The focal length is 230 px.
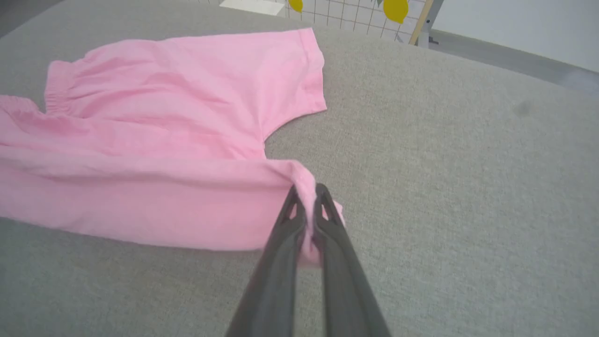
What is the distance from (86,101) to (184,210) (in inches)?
7.46

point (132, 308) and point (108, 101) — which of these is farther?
point (108, 101)

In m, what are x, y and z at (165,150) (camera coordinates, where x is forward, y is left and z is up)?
(0.212, 0.124, 0.015)

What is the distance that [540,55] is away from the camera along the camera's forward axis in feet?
2.622

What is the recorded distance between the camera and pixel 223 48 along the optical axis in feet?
0.942

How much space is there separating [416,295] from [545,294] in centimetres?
10.5

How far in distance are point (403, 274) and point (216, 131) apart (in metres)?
0.203

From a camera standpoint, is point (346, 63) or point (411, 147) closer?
point (411, 147)

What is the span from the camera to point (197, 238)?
16.0 centimetres

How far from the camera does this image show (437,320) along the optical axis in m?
0.164

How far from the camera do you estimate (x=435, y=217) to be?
197 millimetres

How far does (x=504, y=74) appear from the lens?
31.6 cm

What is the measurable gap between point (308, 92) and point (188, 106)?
12.7cm

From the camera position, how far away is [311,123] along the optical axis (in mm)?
247

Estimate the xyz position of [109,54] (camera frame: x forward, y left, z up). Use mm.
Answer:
(265, 225, 134)

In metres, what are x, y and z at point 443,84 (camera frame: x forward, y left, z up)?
(0.289, -0.183, 0.106)

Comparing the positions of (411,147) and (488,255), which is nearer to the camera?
(488,255)

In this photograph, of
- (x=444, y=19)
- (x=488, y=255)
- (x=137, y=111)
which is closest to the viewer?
(x=488, y=255)

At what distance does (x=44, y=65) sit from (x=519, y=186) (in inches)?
23.41

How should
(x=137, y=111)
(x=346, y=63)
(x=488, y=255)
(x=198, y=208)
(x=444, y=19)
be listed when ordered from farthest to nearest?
(x=444, y=19) → (x=346, y=63) → (x=137, y=111) → (x=488, y=255) → (x=198, y=208)

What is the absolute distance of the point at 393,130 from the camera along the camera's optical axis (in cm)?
24.4

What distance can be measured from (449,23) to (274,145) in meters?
0.978

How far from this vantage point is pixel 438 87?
0.285 metres
